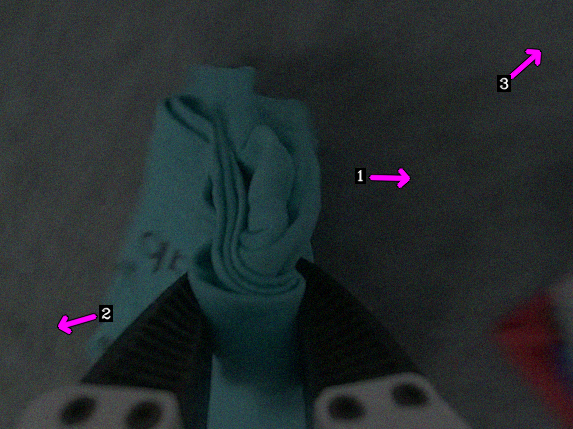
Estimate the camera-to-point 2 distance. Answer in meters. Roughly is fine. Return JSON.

{"result_m": 0.25}

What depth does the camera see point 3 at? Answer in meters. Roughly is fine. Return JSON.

{"result_m": 0.17}

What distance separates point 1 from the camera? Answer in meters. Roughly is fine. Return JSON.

{"result_m": 0.18}

